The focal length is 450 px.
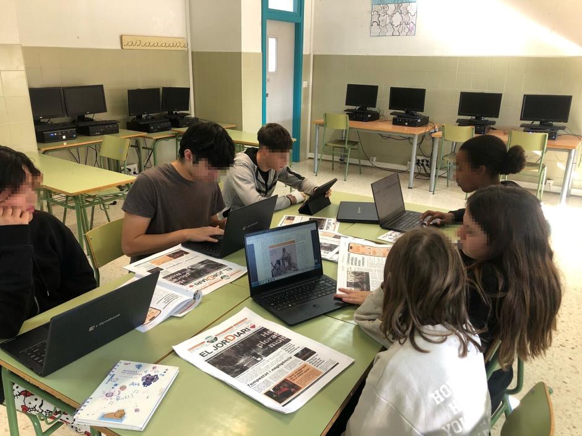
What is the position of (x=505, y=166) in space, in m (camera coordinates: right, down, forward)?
(1.05, -0.25, 2.21)

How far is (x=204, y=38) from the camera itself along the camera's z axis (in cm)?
589

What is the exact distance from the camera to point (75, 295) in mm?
1699

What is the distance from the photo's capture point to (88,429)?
3.62 feet

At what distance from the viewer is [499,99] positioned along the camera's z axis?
5488 millimetres

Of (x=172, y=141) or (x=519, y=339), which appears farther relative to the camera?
(x=172, y=141)

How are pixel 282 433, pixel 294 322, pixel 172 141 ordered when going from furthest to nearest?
pixel 172 141
pixel 294 322
pixel 282 433

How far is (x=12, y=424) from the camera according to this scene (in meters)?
1.37

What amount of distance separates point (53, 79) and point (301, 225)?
419cm

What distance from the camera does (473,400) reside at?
1.04m

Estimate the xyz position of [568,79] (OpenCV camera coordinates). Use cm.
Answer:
(324, -162, 527)

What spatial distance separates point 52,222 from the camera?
1628 millimetres

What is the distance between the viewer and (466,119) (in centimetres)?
591

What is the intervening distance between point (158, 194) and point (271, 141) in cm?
76

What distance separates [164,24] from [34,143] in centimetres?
239

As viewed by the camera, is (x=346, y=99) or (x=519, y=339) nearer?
(x=519, y=339)

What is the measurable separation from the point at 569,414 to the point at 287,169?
195 centimetres

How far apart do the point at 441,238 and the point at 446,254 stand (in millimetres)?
43

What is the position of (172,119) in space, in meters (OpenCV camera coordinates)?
(-1.47, -1.22, 5.57)

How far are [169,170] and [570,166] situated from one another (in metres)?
4.67

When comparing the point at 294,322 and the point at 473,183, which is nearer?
the point at 294,322

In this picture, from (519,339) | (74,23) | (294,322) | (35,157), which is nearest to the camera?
(519,339)

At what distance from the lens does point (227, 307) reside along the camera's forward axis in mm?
1522
